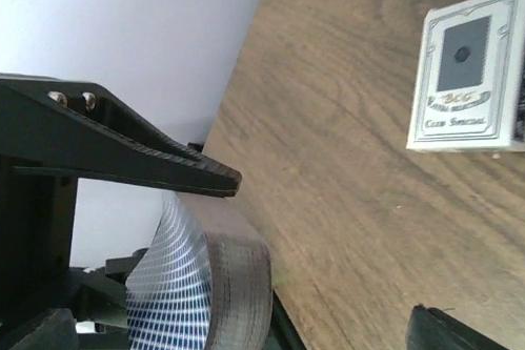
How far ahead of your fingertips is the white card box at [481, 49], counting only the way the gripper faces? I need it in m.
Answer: 0.17
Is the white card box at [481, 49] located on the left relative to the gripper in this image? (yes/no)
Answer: No
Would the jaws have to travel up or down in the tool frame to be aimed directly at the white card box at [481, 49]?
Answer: up
